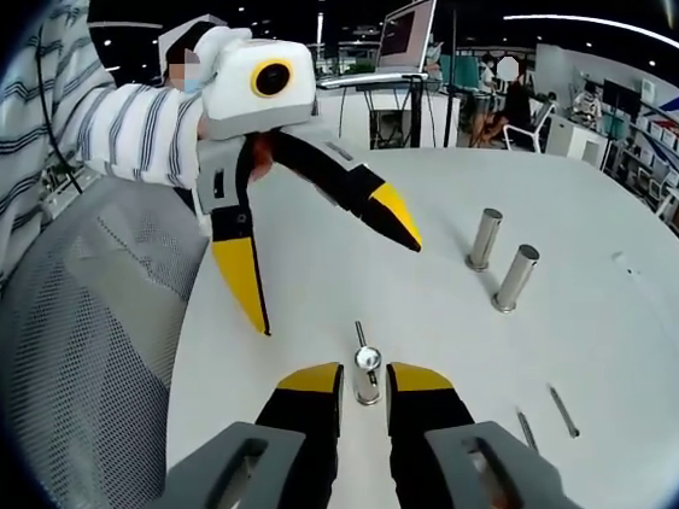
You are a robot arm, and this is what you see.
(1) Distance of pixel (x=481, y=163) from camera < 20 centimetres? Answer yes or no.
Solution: no
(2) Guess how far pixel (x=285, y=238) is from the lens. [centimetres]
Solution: It's roughly 30.6 centimetres from the lens.
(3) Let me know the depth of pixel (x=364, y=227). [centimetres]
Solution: Estimated at 31.1 centimetres.
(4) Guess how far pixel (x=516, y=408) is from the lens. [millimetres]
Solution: 127 millimetres, roughly.
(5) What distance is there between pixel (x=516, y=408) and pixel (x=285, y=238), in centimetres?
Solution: My estimate is 29.5 centimetres.
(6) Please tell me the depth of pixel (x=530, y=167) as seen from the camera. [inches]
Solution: That's 18.7 inches.
